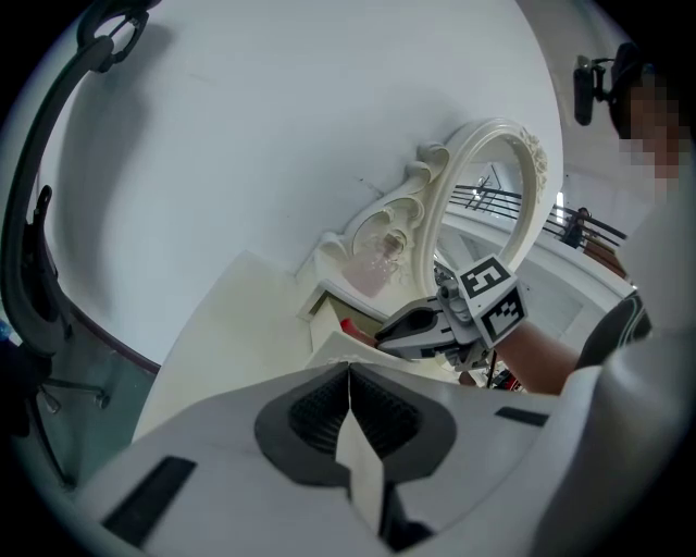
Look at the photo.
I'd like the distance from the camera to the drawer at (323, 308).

About 24.8 centimetres

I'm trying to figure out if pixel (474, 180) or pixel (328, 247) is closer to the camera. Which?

Pixel (328, 247)

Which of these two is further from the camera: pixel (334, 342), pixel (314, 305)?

Pixel (314, 305)

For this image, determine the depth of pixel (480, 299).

About 14.8 centimetres

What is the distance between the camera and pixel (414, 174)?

About 29.2 centimetres

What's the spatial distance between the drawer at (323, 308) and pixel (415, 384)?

About 19.0 centimetres

